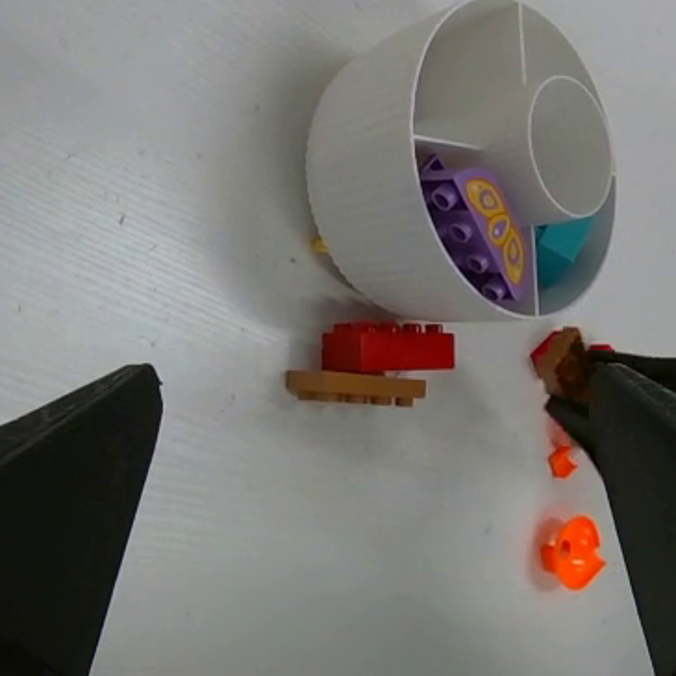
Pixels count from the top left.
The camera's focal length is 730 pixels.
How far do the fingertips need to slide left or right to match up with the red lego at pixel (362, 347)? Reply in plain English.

Roughly 10 mm left for the red lego at pixel (362, 347).

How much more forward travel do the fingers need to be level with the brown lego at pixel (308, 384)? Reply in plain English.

Around 99 mm forward.

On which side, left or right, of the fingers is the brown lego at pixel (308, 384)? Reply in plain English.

Left.

